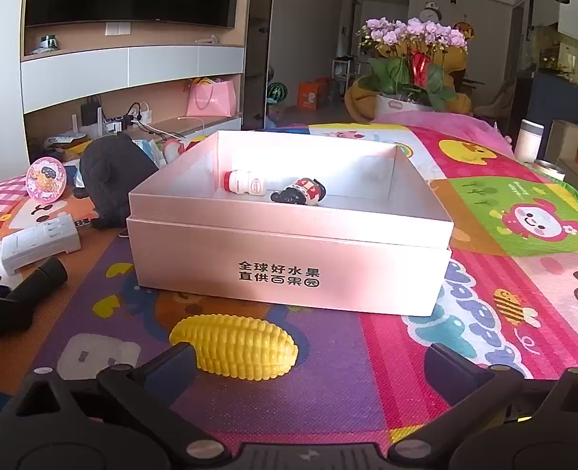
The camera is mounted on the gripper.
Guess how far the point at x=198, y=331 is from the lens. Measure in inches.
approximately 6 inches
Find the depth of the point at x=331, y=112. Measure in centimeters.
approximately 391 centimeters
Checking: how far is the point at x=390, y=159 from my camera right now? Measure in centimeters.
approximately 35 centimeters
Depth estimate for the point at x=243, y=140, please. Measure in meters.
approximately 0.36 meters
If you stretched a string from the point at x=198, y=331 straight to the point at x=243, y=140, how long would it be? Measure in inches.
approximately 10 inches
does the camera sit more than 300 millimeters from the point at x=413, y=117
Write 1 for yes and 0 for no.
1
